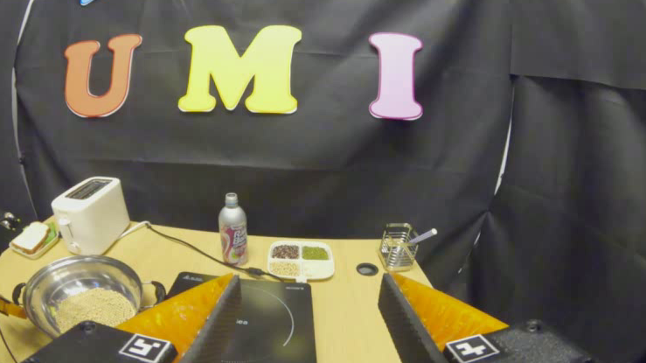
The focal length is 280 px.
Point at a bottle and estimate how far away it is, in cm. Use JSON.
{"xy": [232, 218], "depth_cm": 58.3}
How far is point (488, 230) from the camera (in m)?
0.82
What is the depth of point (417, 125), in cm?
77.0
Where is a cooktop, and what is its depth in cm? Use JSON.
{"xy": [283, 349], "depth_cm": 34.1}
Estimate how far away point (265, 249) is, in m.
0.70
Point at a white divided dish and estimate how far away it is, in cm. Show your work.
Location: (299, 268)
Endpoints: (267, 261), (333, 261)
Size in the image = 333 - 267 = 66 px
Real size: about 15.5 cm
Depth = focal length * real size / size in the image = 280 * 15.5 / 66 = 65.8 cm
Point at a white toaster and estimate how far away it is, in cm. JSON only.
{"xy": [89, 206], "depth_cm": 50.8}
